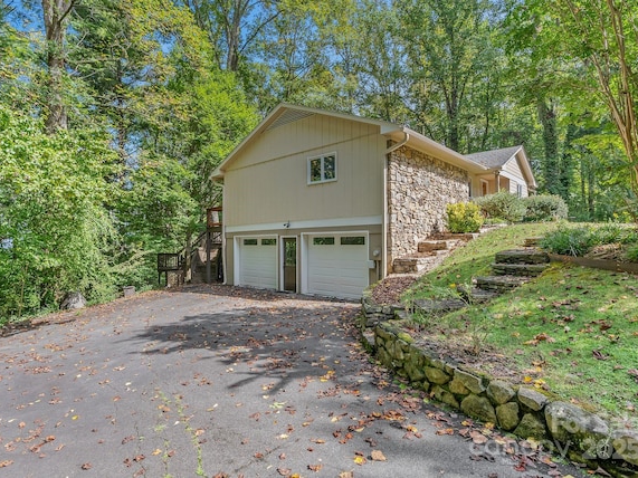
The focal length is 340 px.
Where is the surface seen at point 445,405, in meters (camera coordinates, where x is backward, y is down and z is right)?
(-3.35, 1.63, 1.23)

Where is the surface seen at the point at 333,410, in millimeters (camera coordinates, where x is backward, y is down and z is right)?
(-3362, 1698, 141)

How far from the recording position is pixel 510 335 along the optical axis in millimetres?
3977

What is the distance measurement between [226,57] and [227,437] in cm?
2231

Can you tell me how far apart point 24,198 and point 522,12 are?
38.3ft

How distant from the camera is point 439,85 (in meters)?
22.9

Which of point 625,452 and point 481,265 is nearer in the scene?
point 625,452

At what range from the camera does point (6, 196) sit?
8.93 m

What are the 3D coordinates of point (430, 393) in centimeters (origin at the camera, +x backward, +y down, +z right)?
(-357, 161, 116)

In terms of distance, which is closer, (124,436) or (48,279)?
(124,436)

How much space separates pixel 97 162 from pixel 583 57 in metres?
11.8

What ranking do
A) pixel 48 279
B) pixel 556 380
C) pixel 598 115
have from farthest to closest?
pixel 48 279, pixel 598 115, pixel 556 380

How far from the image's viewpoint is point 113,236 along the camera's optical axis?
1080cm

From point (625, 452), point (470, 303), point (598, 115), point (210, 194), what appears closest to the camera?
point (625, 452)

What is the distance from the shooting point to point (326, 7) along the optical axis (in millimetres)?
20308

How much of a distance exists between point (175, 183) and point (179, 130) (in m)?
2.61

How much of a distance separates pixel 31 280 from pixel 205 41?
1163cm

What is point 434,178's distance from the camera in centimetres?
1110

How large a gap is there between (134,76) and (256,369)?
631 inches

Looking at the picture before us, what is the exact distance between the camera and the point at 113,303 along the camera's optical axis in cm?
1075

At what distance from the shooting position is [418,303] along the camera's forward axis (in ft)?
18.2

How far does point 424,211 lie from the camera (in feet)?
34.6

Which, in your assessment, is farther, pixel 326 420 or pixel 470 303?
pixel 470 303
